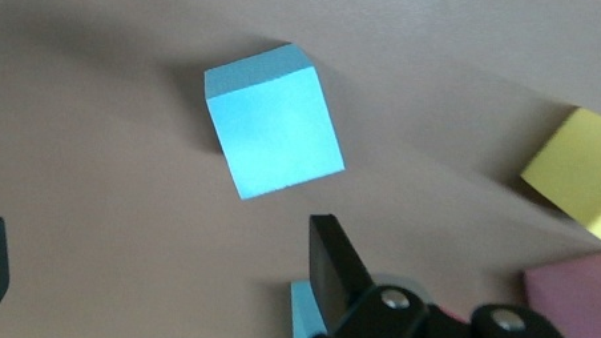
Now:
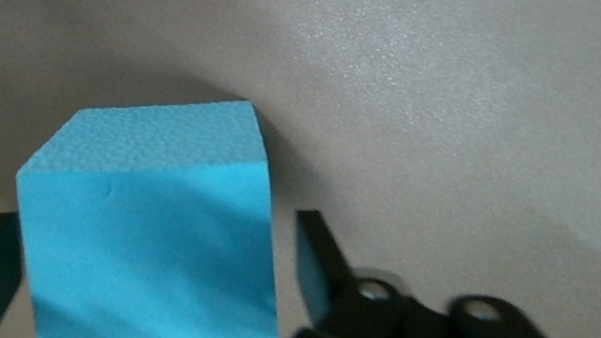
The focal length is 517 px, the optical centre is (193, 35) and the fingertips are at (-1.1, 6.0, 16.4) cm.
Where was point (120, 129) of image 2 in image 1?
[235, 72]
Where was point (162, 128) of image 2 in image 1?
[256, 66]
